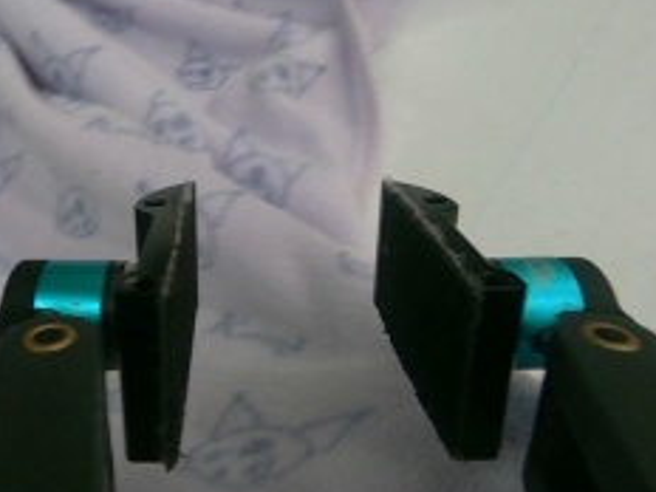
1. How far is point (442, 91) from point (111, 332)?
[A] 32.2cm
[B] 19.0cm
B
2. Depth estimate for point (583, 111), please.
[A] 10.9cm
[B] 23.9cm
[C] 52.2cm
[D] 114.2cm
B
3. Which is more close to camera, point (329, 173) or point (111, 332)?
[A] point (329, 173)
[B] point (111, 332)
B
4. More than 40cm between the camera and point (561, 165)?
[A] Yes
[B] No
B
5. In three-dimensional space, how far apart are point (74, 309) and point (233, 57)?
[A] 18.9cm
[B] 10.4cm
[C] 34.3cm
A
